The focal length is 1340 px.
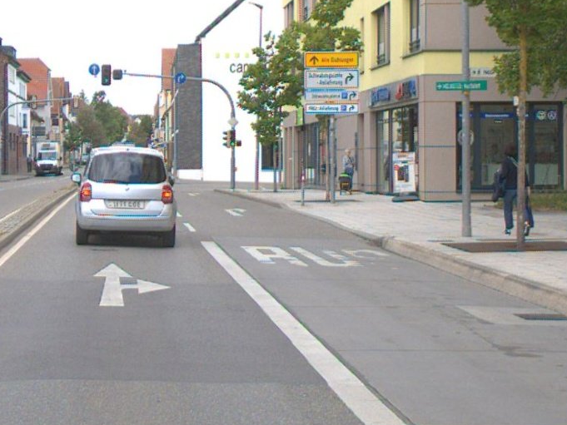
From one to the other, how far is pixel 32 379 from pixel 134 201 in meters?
12.1

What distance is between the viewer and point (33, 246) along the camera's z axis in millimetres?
21280

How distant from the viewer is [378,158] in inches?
1883

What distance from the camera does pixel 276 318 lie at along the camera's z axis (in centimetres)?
1273

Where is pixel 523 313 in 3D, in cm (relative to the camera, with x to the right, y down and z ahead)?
(239, 95, 1382)

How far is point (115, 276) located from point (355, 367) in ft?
23.1

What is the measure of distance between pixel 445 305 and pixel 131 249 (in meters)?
8.11

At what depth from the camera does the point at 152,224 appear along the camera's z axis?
2121 centimetres

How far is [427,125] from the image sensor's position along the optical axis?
1546 inches

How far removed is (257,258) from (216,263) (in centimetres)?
114

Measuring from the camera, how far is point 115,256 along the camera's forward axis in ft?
64.7

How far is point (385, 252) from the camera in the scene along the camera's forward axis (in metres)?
22.1

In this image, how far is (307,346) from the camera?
10.9 metres

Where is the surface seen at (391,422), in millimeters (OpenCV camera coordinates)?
(612, 1148, 7847)

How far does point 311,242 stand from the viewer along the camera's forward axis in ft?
79.3

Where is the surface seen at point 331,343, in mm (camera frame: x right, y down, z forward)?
(395, 1029, 11265)
